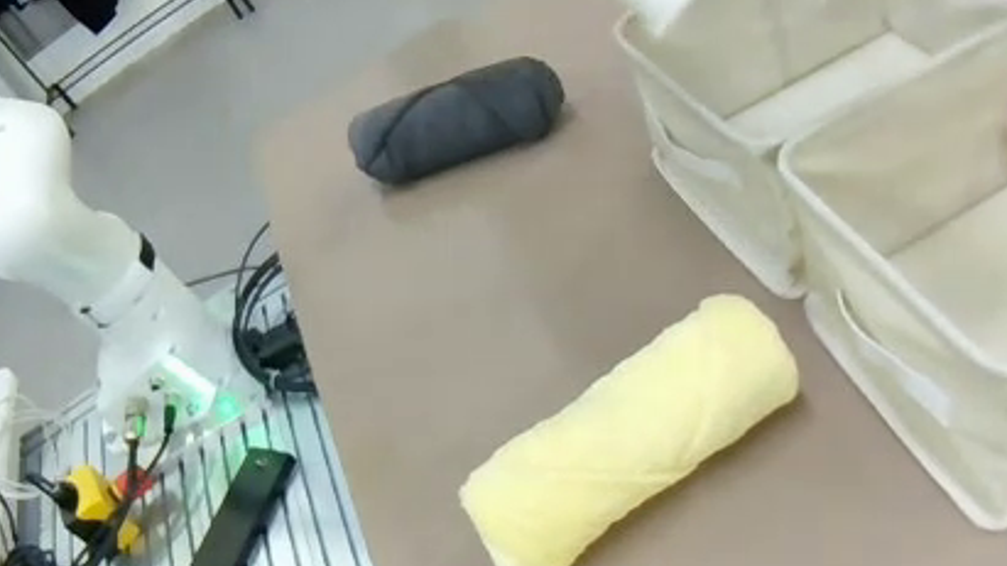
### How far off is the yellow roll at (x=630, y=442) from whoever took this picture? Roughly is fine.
518 millimetres

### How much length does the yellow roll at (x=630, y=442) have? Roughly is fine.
218 millimetres

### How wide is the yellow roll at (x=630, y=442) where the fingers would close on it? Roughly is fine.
76 millimetres

